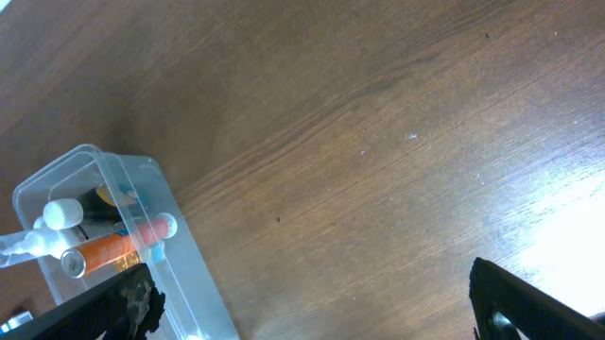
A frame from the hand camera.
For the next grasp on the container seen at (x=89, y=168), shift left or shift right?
left
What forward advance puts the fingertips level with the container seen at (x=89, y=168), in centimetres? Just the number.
24.1
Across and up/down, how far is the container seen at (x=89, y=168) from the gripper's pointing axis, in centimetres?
left 24.1, then down 7.2
